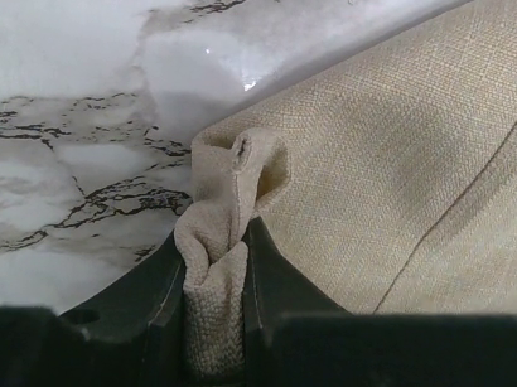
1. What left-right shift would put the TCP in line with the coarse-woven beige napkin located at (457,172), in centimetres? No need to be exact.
right: 8 centimeters
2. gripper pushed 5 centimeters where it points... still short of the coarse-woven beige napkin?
no
